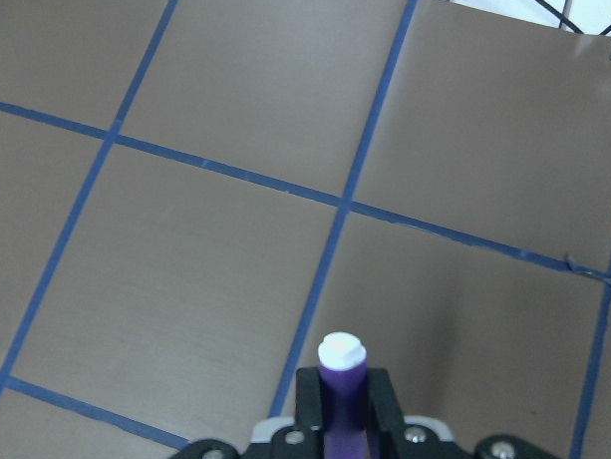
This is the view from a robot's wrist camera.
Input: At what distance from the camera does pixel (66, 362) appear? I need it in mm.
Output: Depth: 406 mm.
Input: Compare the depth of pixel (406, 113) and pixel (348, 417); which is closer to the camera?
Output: Pixel (348, 417), by the look of it.
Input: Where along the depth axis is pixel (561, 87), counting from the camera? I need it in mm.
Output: The camera is 452 mm from pixel (561, 87).
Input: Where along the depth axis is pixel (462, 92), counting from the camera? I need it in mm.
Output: Approximately 455 mm.
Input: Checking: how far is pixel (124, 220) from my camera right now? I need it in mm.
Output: Roughly 436 mm.
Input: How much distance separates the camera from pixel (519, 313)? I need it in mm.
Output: The camera is 402 mm from pixel (519, 313).
